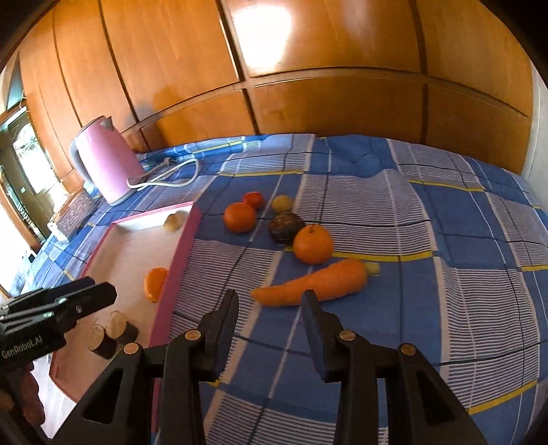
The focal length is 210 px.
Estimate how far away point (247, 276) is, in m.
0.21
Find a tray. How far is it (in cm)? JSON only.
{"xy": [136, 244], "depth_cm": 29.3}
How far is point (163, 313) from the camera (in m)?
0.18
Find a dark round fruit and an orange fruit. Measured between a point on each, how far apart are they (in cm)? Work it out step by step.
Dark round fruit: pixel (286, 224), depth ≈ 23.0 cm
Orange fruit: pixel (238, 217), depth ≈ 25.0 cm
Offset across the image ≈ 5.6 cm
Depth offset = 25.0 - 23.0 = 2.0 cm
Straight-line distance = √(offset across the image² + depth offset²) = √(5.6² + 2.0²) = 5.9 cm
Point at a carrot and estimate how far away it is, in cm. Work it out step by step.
Pixel: (345, 277)
Edge pixels: (262, 304), (367, 270)
Size in pixels = √((367 - 262)² + (304 - 270)²) = 110 px
Actual size ≈ 9.4 cm
Depth = focal length × actual size / size in pixels = 210 × 9.4 / 110 = 17.9 cm
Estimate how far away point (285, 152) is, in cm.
37.2
